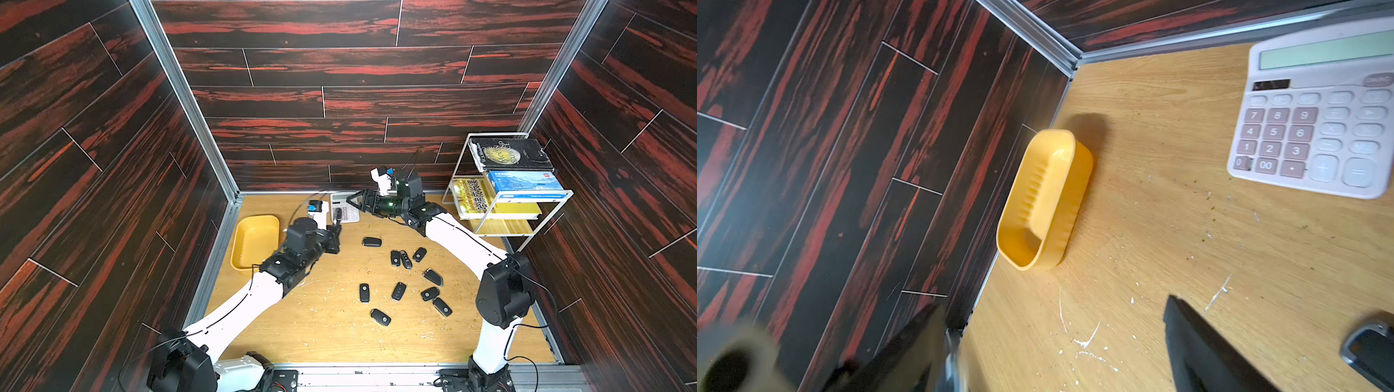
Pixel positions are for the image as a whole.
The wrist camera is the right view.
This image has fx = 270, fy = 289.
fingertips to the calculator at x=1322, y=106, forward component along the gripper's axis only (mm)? roughly 195 mm
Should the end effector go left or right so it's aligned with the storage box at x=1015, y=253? left
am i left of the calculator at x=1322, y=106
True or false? true
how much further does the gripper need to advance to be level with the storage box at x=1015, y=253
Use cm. roughly 32.7 cm
